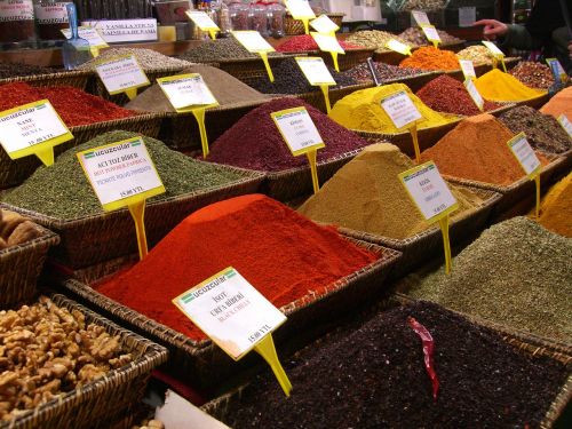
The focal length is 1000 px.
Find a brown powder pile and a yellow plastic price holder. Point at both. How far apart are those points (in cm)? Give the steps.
Brown powder pile: at (374, 196), depth: about 160.4 cm
Yellow plastic price holder: at (236, 318), depth: about 118.1 cm
Gap across the image: about 25.3 cm
Depth gap = 160.4 - 118.1 = 42.3 cm
Straight-line distance = sqrt(gap across the image^2 + depth gap^2) = sqrt(25.3^2 + 42.3^2) = 49.3 cm
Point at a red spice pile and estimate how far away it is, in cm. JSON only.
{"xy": [240, 247], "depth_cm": 136.1}
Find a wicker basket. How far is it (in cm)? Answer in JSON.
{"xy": [288, 334], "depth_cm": 130.7}
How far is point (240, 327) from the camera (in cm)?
117.5
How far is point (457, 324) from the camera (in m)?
1.313
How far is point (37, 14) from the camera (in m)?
1.920
